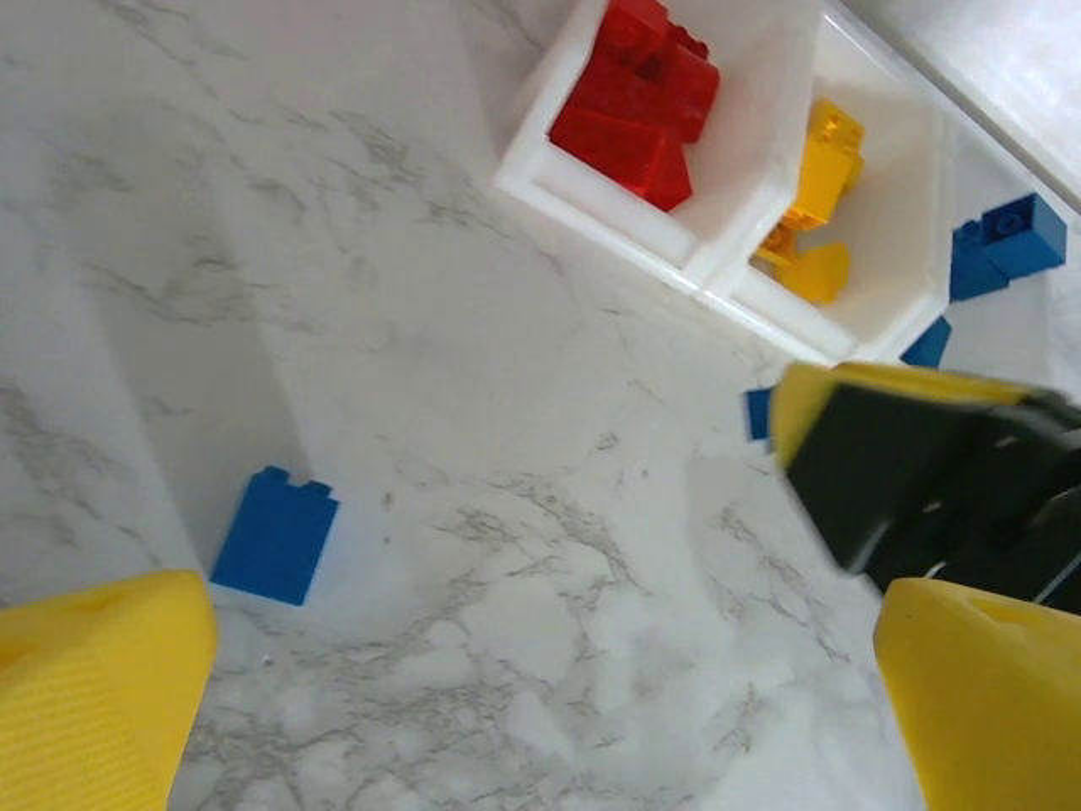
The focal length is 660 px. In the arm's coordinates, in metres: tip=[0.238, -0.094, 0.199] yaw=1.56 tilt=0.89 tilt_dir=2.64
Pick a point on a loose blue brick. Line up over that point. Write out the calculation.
Loose blue brick: pixel (274, 534)
Spot straight below the gripper: (318, 578)
Offset right in the picture ≈ -0.016 m
Offset up in the picture ≈ 0.015 m
Picture right, in the arm's axes = (cos(yaw), sin(yaw)) = (cos(1.56), sin(1.56)) = (0.011, 1.000)
Picture up, in the arm's axes = (-sin(yaw), cos(yaw)) = (-1.000, 0.011)
Move = offset right × picture right + offset up × picture up = -0.016 × (0.011, 1.000) + 0.015 × (-1.000, 0.011) = (-0.015, -0.016) m
New position = tip + move = (0.238, -0.094) + (-0.015, -0.016) = (0.223, -0.110) m
Length of the move = √((-0.015)² + (-0.016)²) = 0.022 m
Lined up before moving (within 0.02 m)? 0.022 ≥ 0.02, so no
